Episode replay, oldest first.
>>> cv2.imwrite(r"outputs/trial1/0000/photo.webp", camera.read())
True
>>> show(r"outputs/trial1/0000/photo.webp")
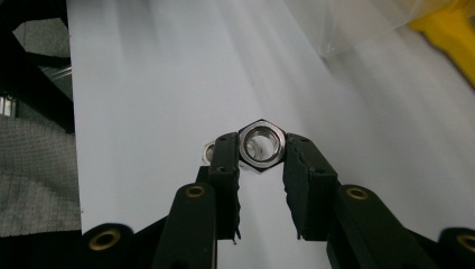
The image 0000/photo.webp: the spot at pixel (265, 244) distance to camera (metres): 0.167
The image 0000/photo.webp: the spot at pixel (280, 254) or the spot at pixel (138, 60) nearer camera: spot at pixel (280, 254)
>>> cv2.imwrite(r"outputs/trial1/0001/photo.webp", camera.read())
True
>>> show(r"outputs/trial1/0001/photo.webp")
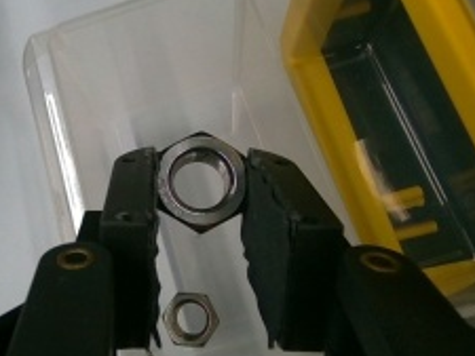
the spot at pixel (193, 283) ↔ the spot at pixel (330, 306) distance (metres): 0.152
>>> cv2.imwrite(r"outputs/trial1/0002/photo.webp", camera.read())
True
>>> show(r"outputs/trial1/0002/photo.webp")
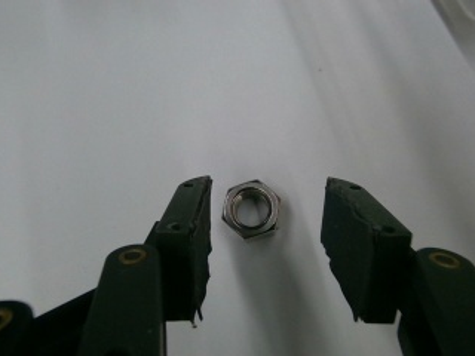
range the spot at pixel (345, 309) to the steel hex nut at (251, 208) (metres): 0.051
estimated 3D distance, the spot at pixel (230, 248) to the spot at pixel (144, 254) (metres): 0.065
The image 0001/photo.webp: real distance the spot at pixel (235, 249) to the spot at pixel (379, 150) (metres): 0.080
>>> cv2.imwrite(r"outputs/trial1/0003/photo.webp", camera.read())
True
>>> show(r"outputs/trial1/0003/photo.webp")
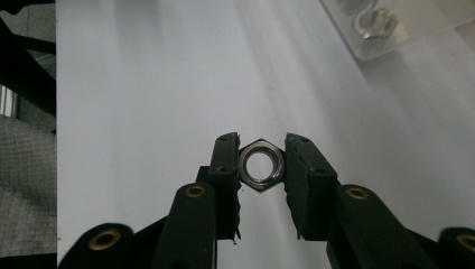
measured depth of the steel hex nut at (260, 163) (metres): 0.159
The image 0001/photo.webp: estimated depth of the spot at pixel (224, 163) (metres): 0.104
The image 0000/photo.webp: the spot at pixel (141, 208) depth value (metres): 0.192
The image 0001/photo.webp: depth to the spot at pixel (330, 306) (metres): 0.078
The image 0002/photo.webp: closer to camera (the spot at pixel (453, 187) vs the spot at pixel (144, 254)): spot at pixel (144, 254)
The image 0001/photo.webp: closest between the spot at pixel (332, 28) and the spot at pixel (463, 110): spot at pixel (463, 110)
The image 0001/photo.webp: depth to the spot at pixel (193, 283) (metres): 0.223
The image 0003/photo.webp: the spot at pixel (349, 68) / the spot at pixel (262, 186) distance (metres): 0.125
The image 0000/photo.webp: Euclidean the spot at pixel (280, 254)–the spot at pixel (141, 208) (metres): 0.111
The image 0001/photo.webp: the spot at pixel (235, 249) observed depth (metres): 0.228
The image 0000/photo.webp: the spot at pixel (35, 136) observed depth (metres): 0.311
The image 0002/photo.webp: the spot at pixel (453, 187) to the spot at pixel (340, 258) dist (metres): 0.073
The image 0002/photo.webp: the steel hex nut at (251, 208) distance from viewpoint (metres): 0.130
